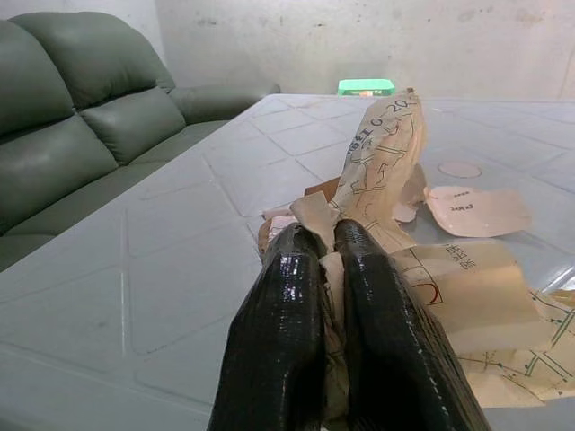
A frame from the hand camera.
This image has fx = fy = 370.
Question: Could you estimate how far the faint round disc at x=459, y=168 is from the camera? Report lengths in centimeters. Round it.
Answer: 43 centimeters.

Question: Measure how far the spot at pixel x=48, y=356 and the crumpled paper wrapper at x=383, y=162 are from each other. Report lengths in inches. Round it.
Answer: 9 inches.

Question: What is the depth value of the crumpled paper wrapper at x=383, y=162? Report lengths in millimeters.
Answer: 116 millimeters.

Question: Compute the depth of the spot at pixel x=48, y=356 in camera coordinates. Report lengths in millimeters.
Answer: 220 millimeters.

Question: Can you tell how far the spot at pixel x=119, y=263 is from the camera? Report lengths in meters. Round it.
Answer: 0.30 meters.

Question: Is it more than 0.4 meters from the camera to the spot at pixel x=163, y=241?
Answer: Nope.

